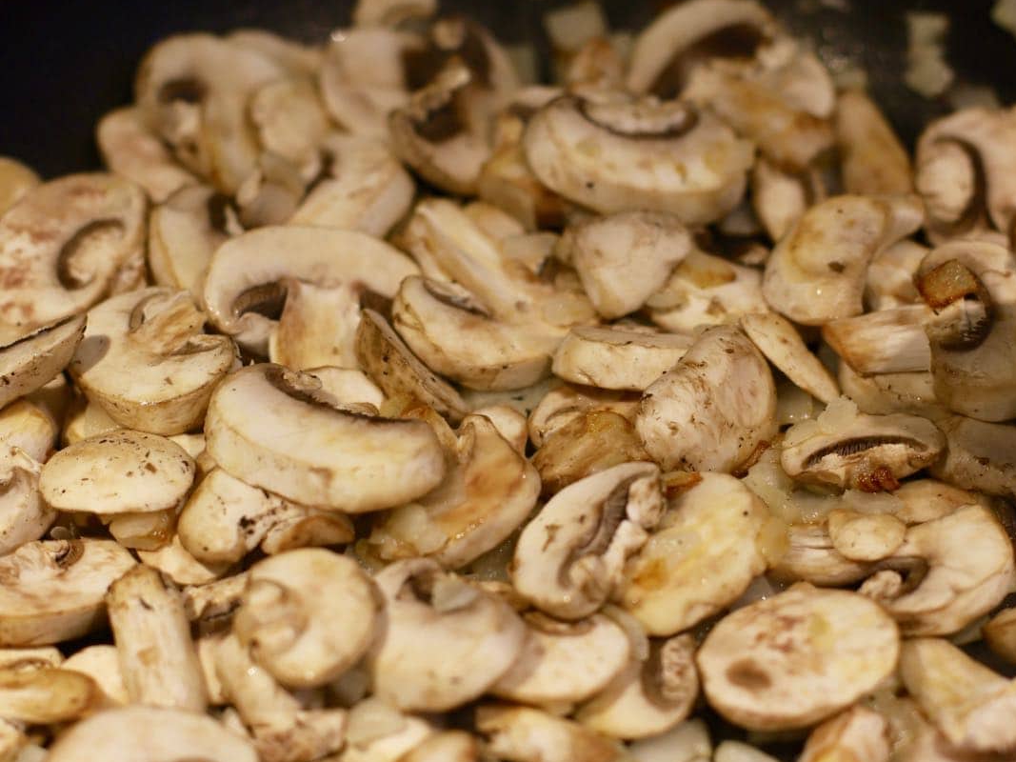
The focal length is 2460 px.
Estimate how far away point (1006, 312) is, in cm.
54.4
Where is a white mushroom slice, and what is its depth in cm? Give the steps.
Position in the image: (317, 442)
Edges: (208, 411), (437, 480)
Size in pixels = √((437 - 208)² + (480 - 411)²) = 239 px
Actual size ≈ 5.0 cm
Depth = focal length · actual size / size in pixels = 2460 · 5.0 / 239 = 51.5 cm
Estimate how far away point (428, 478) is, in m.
0.50
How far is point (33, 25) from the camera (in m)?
0.61
